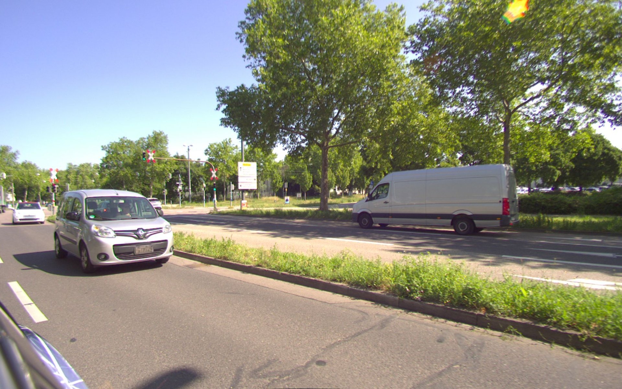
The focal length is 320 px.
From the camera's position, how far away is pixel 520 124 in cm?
1821

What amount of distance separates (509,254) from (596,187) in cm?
4974

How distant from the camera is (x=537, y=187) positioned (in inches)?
424

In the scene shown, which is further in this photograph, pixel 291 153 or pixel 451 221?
pixel 291 153

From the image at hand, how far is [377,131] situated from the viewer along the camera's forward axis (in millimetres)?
22724

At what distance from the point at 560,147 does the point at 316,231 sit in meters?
13.9

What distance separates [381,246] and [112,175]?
74047mm

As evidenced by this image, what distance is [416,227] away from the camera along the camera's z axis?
44.1 ft

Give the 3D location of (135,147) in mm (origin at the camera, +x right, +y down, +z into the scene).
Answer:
(-34524, -8927, 65571)

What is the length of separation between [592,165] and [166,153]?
241 ft

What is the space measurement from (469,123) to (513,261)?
1607 cm

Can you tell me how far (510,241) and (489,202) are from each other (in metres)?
1.49

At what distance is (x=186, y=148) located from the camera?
65526 millimetres

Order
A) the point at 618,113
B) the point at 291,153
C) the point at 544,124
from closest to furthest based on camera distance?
the point at 618,113 < the point at 544,124 < the point at 291,153

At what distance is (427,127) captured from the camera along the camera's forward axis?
22517 millimetres

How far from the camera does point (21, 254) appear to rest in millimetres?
9645

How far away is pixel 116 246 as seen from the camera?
24.0 feet

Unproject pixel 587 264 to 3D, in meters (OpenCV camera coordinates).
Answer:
(6.49, 1.59, 7.46)

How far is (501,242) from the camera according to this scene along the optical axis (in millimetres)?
11191

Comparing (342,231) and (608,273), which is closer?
(608,273)

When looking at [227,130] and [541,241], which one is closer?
[541,241]

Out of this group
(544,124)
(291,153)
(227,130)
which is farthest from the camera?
(291,153)

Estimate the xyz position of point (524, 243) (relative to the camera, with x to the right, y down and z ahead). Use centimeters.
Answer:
(724, 163, 1074)
